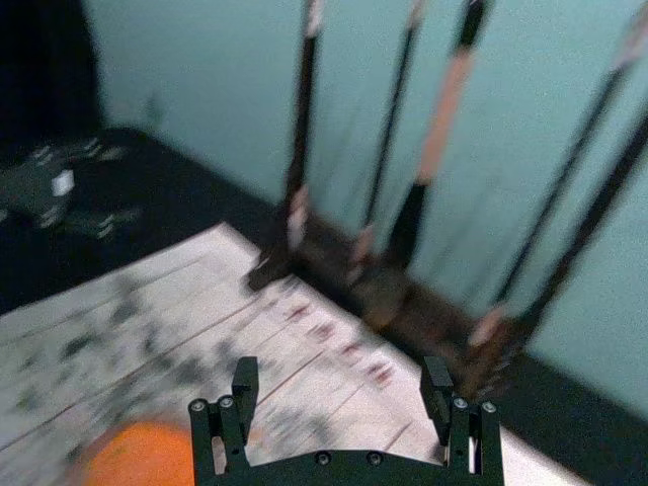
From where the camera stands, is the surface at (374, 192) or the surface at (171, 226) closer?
surface at (374, 192)
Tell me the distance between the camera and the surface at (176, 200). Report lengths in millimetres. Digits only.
587
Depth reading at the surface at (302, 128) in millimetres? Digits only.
340
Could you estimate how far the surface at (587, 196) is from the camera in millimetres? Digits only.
339
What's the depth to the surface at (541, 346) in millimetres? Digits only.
413
